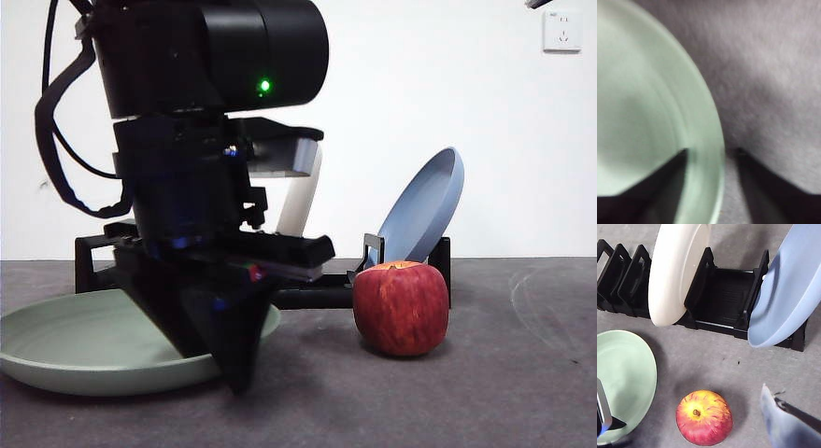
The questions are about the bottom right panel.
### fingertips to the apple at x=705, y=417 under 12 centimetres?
No

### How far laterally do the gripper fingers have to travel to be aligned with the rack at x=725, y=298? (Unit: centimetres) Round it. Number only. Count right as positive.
10

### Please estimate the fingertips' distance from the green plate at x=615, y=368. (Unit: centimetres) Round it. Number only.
39

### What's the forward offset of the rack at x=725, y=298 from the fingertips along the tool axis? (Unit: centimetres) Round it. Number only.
35

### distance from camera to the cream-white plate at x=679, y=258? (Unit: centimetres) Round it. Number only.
33

